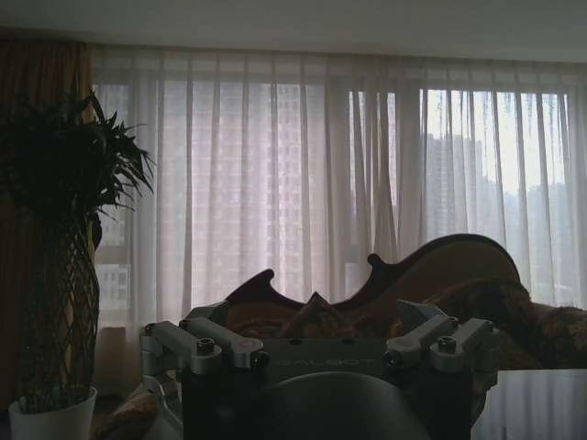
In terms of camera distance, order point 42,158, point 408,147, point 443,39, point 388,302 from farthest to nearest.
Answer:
point 408,147 > point 443,39 > point 388,302 > point 42,158

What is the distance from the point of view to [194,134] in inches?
95.51

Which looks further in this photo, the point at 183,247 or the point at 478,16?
the point at 183,247

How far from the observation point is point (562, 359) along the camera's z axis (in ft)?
4.560

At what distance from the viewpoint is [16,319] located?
2092 millimetres

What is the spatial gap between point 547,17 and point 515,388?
2.166 meters

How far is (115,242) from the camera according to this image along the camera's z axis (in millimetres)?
2385

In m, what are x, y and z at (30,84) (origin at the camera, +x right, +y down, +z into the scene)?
(-1.619, -0.846, 2.198)

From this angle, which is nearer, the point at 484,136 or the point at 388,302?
the point at 388,302

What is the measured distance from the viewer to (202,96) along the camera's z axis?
2.444 m

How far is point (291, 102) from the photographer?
8.156 feet

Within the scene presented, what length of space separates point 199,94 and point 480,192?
2084mm

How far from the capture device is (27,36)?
2.176 m

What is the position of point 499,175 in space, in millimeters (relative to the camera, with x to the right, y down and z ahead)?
(1479, -337, 2572)

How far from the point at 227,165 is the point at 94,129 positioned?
1045 mm

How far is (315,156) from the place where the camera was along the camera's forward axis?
8.123ft

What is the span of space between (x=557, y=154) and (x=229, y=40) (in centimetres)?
244.3

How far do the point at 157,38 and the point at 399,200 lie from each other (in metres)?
1.878

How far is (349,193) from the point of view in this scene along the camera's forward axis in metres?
2.475

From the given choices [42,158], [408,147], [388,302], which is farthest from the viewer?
[408,147]

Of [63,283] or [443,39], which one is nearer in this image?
[63,283]

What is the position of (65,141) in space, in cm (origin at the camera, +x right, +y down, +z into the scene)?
(-94.5, -33.4, 147.9)

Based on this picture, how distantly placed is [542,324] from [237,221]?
5.768 ft
